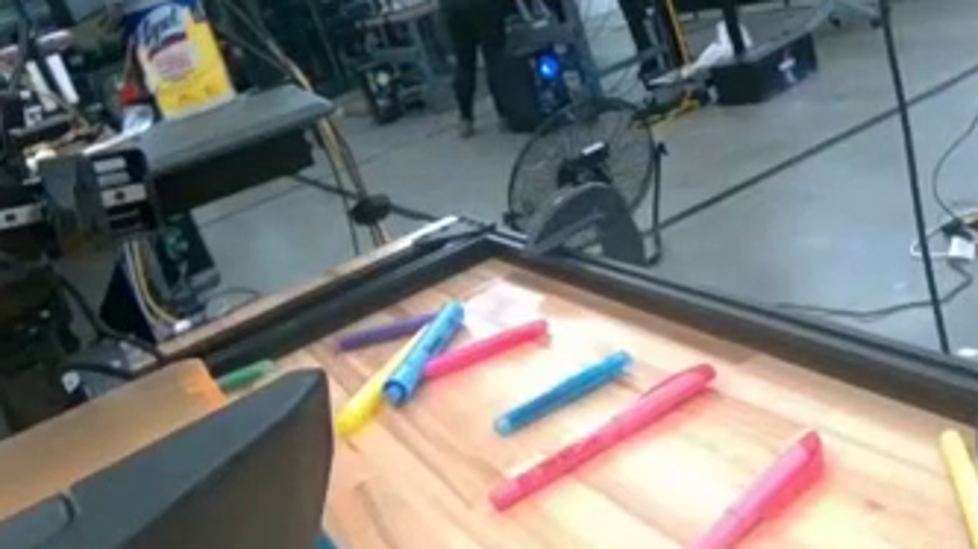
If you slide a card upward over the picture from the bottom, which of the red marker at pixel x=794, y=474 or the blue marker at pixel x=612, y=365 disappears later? The blue marker
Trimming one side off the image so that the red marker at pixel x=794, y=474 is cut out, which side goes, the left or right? Right
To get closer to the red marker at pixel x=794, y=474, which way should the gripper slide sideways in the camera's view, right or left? Right
